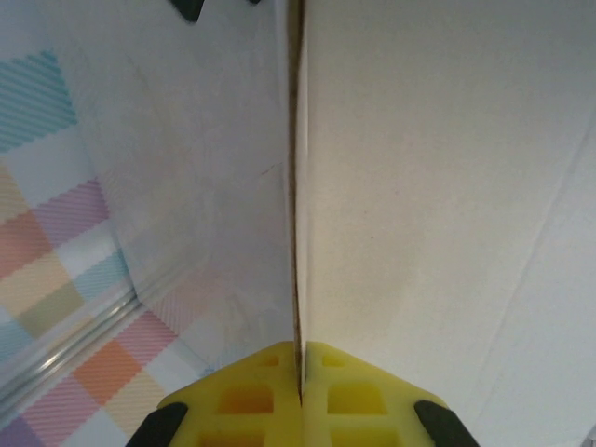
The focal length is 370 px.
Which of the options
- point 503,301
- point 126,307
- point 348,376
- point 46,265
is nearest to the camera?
point 348,376

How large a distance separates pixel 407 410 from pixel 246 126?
0.197 m

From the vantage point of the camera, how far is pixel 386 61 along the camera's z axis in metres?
0.138

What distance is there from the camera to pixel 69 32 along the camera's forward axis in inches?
11.77

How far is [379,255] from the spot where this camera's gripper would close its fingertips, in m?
0.104

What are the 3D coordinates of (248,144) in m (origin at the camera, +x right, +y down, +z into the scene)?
(-0.029, -0.052, 0.237)

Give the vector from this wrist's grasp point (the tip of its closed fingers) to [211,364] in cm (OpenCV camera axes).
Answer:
(-14.4, 20.9, 54.3)

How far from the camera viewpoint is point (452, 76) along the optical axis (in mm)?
128

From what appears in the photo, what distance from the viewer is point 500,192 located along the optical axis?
5.58 inches

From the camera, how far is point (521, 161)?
133 mm

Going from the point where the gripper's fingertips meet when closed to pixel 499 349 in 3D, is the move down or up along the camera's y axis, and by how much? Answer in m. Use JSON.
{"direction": "down", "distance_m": 0.029}

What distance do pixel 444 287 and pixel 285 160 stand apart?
4.53 inches

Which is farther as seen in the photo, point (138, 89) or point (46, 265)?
point (46, 265)

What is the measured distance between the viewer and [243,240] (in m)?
0.313

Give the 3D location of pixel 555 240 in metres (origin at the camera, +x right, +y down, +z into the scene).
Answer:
(0.105, 0.006, 0.146)

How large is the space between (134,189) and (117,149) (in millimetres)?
50

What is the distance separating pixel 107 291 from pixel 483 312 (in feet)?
2.177

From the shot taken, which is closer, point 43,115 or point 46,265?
point 43,115

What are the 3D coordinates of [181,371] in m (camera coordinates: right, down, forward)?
(-0.215, 0.279, 0.694)

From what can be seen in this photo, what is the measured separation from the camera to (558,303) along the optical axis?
16.0cm

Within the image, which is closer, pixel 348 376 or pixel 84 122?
pixel 348 376

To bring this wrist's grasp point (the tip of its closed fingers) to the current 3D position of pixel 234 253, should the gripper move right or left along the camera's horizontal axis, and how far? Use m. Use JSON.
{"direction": "left", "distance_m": 0.056}

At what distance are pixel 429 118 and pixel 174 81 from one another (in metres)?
0.181

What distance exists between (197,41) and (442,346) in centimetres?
22.1

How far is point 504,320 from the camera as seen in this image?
175 millimetres

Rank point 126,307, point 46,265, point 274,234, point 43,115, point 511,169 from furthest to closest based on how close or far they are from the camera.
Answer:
point 126,307
point 46,265
point 43,115
point 274,234
point 511,169

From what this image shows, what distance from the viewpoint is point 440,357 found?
0.201 metres
